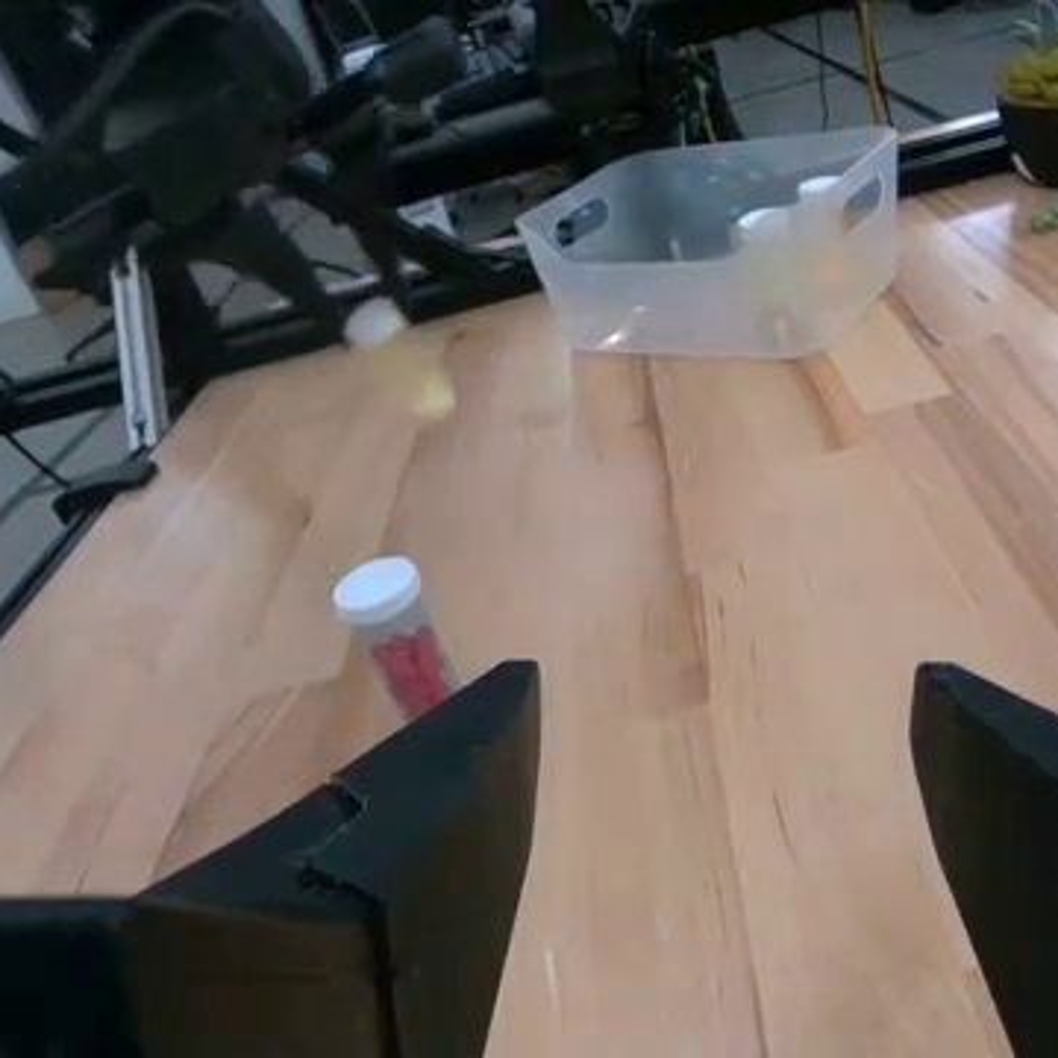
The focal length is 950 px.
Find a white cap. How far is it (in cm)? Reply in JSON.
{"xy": [377, 589], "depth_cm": 29.1}
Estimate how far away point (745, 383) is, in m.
0.490
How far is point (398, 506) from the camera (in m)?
0.471
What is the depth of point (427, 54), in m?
0.367
